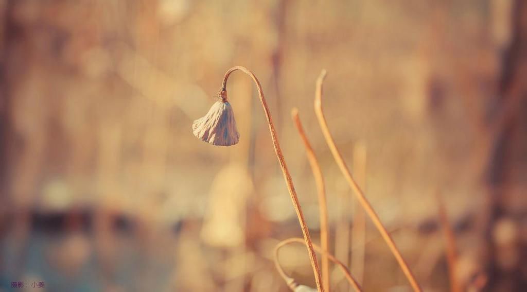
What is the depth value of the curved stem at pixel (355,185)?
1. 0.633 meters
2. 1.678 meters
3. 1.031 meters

3. 1.031 meters

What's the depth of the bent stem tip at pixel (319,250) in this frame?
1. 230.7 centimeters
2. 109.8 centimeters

2. 109.8 centimeters

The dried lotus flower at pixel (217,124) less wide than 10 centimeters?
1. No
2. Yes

2. Yes

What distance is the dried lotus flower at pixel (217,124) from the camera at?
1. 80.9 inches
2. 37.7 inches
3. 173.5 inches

2. 37.7 inches

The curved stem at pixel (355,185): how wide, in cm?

1.0 centimeters

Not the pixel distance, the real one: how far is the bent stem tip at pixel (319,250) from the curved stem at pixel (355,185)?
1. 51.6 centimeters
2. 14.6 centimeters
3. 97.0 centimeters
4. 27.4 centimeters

2. 14.6 centimeters

